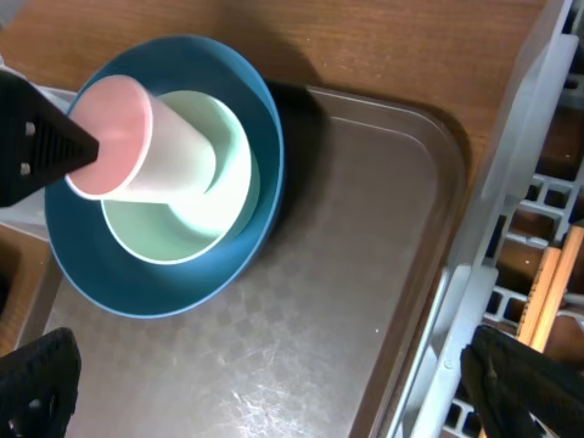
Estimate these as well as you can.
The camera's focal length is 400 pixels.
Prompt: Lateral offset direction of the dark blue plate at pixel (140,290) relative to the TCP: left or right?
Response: left

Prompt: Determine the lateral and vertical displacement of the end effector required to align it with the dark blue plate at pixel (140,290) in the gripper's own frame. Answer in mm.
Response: left 94; down 100

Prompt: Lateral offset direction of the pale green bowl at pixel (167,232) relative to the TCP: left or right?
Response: left

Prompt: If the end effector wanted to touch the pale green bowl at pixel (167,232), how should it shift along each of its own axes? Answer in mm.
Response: left 75; down 62; forward 192

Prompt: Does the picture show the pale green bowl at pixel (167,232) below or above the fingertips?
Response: above

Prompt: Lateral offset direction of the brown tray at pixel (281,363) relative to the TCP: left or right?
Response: right

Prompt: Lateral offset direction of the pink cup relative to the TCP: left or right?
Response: left

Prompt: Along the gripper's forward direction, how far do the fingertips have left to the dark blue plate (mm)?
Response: 172

